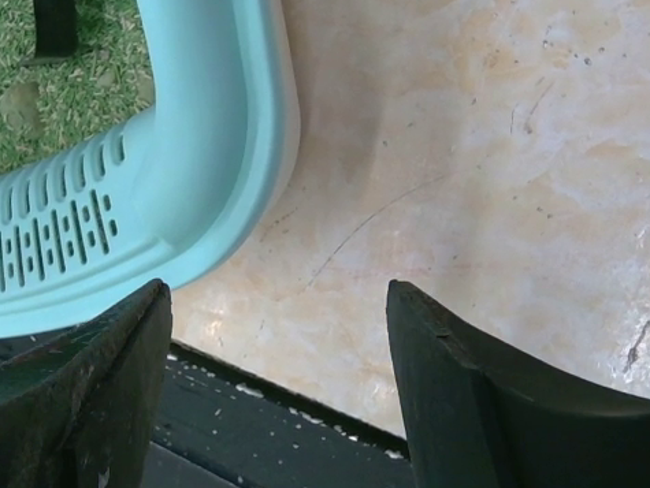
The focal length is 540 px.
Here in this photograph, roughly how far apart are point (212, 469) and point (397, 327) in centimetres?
26.2

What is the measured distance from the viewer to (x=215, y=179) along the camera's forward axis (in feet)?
0.701

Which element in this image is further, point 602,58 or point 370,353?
point 370,353

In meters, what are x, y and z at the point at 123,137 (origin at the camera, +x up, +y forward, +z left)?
(0.049, 0.237, 0.092)

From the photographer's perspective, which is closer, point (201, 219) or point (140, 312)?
point (140, 312)

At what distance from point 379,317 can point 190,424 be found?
0.490 feet

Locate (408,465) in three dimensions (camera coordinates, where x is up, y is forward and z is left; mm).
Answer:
(-122, 303, -46)

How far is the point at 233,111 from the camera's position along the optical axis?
8.25 inches

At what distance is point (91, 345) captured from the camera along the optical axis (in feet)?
0.310

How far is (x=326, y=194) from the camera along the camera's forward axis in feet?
1.014

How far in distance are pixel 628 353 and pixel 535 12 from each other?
6.68 inches

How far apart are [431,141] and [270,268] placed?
12.0 centimetres

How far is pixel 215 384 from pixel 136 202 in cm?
16.8

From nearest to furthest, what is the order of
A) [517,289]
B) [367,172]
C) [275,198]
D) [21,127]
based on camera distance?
[275,198], [517,289], [367,172], [21,127]

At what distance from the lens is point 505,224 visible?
276mm

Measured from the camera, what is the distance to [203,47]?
0.203m

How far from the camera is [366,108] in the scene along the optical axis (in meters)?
0.296

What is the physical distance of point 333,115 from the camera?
30.4 centimetres

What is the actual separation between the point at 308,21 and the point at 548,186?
160 millimetres

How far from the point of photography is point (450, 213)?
285 millimetres

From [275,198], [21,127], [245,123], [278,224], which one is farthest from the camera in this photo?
[21,127]

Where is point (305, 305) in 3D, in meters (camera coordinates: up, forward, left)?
(-0.036, 0.320, 0.012)
